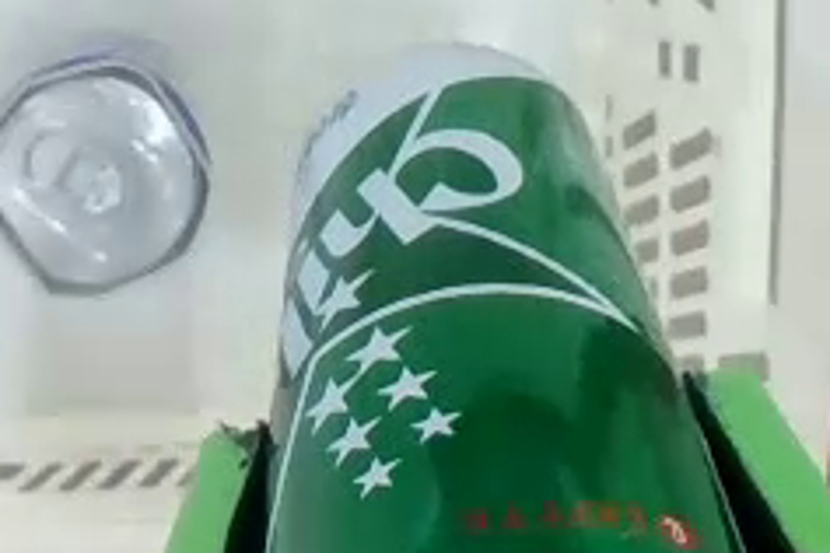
Planning a pinch grasp: is the silver-topped can at 85,173 narrower than the 5 inches finger gap? True or false?
True
The slim green aluminium can at 474,358 from the silver-topped can at 85,173, distance?
11.0 inches
Which of these two is further from the camera: the slim green aluminium can at 474,358, the silver-topped can at 85,173?
The silver-topped can
